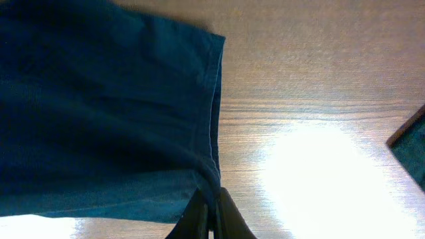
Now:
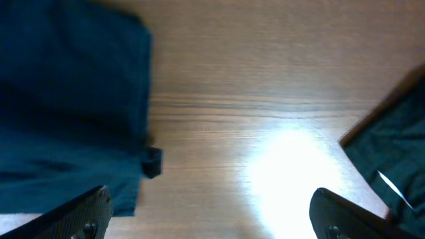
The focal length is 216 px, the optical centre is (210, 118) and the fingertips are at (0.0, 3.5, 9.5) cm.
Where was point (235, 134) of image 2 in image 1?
[284, 136]
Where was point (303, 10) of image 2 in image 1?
[345, 19]
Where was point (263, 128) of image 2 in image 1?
[311, 130]
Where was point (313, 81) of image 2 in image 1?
[357, 83]
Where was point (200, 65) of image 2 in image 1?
[252, 72]
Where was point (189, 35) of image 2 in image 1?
[244, 45]
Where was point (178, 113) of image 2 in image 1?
[232, 117]
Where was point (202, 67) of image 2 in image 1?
[255, 74]
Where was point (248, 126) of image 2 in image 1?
[296, 128]
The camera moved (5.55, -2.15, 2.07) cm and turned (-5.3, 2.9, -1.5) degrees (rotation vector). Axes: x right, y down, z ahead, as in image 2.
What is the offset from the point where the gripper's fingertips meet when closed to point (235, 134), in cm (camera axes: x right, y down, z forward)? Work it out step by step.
Match in image 1: (284, 136)
Lens distortion: small
Corrected for the turn = (284, 136) rotated by (5.3, -2.9, 1.5) degrees = (271, 118)
Disparity in x = 271 - 235 = 36 px
Pixels from centre = 271 - 210 = 61 px
Depth = (focal length * move right - pixels from centre * move ahead) / disparity = (216 * 5.55 - 61 * 2.07) / 36 = (1198.8 - 126.27) / 36 = 1072.53 / 36 = 29.8 cm
Right of the camera = (x - centre x) * depth / focal length = (235 - 210) * 29.8 / 216 = 3.4 cm
Down from the camera = (y - centre y) * depth / focal length = (134 - 118) * 29.8 / 216 = 2.2 cm
Offset = (right, down, depth) - fingertips = (3.4, 2.2, 29.8) - (0.0, 3.5, 9.5) = (3.4, -1.3, 20.3) cm
Would the fingertips close on that exact spot? no
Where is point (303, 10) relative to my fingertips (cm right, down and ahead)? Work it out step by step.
Match in image 1: (345, 19)
Lens distortion: small
Corrected for the turn = (345, 19) rotated by (5.3, -2.9, 1.5) degrees = (339, 1)
Disparity in x = 339 - 303 = 36 px
Pixels from centre = 339 - 210 = 129 px
Depth = (focal length * move right - pixels from centre * move ahead) / disparity = (216 * 5.55 - 129 * 2.07) / 36 = (1198.8 - 267.03) / 36 = 931.77 / 36 = 25.9 cm
Right of the camera ≈ 11.3 cm
Down from the camera ≈ -13.1 cm
Offset = (right, down, depth) - fingertips = (11.3, -13.1, 25.9) - (0.0, 3.5, 9.5) = (11.3, -16.6, 16.4) cm
Would the fingertips close on that exact spot? no
